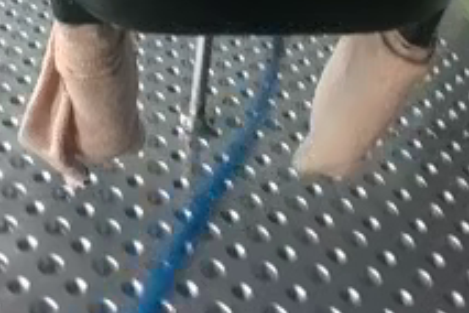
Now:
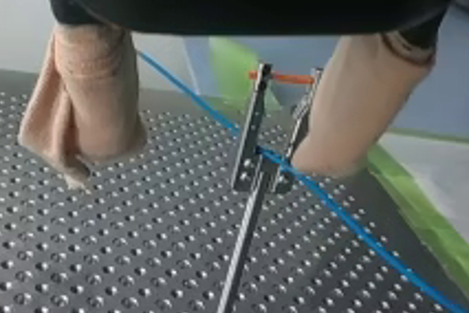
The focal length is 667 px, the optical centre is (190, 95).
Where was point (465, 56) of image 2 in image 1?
out of view
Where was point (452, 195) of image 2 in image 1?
out of view
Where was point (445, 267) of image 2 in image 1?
out of view
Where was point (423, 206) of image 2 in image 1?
out of view
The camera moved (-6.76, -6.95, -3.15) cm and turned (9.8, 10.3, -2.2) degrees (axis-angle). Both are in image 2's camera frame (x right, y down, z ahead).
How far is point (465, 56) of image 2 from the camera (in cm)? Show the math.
Same point in image 1: out of view, so can't triangulate
Depth ≈ 106.0 cm
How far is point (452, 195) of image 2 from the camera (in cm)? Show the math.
Same point in image 1: out of view, so can't triangulate
Depth ≈ 63.2 cm
